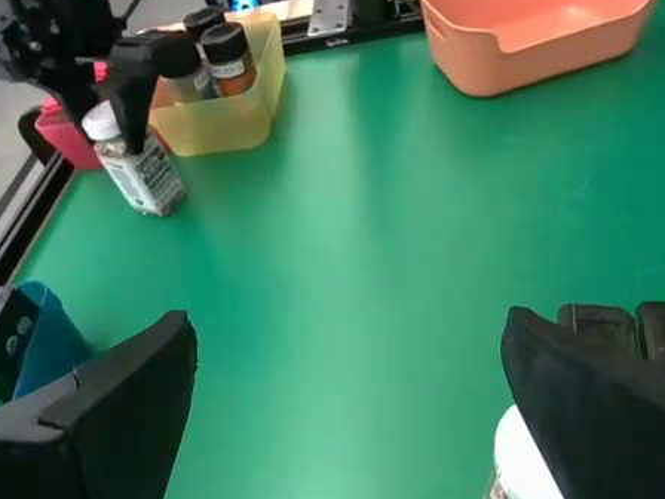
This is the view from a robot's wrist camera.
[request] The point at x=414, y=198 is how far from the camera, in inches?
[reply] I'd say 16.3 in.
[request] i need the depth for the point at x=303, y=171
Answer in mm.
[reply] That's 467 mm.
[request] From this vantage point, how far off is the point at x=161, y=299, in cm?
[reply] Close to 39.5 cm.
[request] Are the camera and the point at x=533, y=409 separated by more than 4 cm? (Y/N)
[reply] Y.
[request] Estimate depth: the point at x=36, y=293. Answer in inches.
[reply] Maybe 13.3 in.
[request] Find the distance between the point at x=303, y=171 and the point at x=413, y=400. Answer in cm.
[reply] Just about 25.0 cm.
